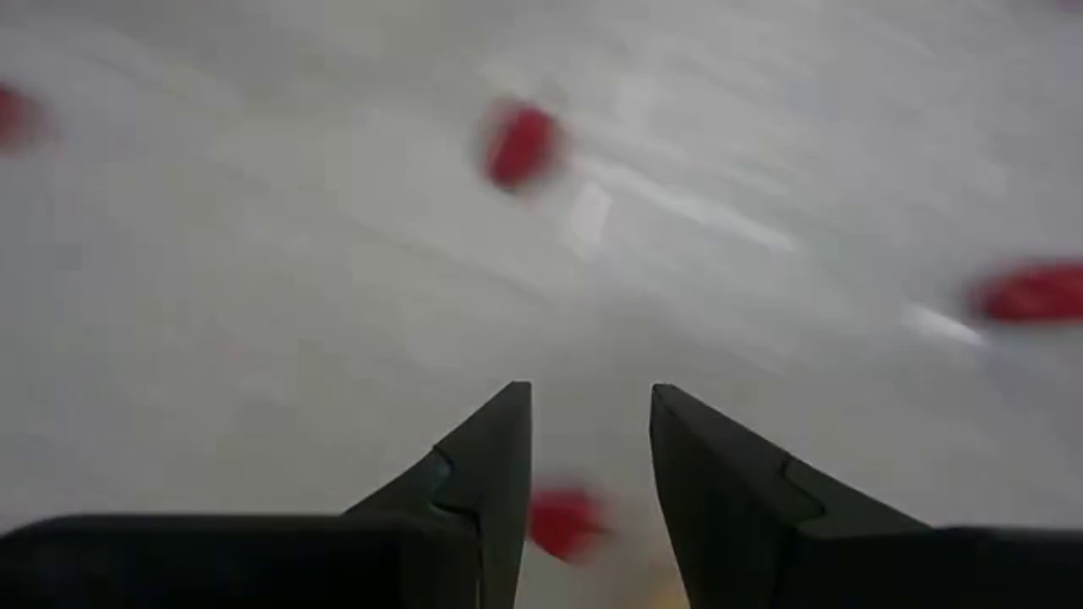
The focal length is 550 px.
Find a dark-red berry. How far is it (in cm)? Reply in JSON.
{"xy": [567, 520], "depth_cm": 25.4}
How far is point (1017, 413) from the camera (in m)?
0.226
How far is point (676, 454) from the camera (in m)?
0.090
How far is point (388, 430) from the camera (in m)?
0.272
